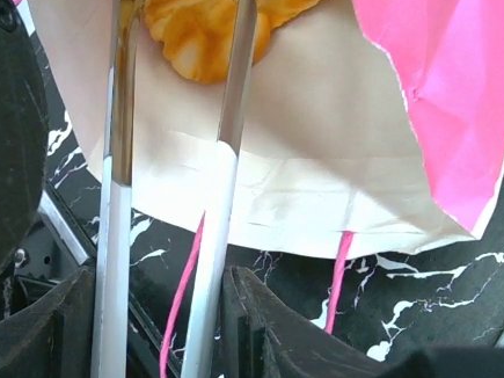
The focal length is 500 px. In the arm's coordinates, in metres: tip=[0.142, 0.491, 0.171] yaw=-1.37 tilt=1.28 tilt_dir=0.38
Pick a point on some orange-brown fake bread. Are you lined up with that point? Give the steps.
Orange-brown fake bread: at (191, 5)
Spot straight below the gripper: (159, 277)
Offset right in the picture ≈ -0.024 m (as if seen from straight overhead; perspective puts the point's pixel right of the landing spot)
Offset up in the picture ≈ 0.168 m
Picture right, in the arm's axes = (cos(yaw), sin(yaw)) = (cos(-1.37), sin(-1.37)) = (0.199, -0.980)
Picture up, in the arm's axes = (-sin(yaw), cos(yaw)) = (0.980, 0.199)
Move = offset right · picture right + offset up · picture up = -0.024 · (0.199, -0.980) + 0.168 · (0.980, 0.199) = (0.160, 0.057) m
New position = tip + move = (0.142, 0.491) + (0.160, 0.057) = (0.302, 0.548) m
Length of the move = √(0.160² + 0.057²) = 0.170 m
Lined up (within 0.02 m)? 0.170 ≥ 0.02, so no
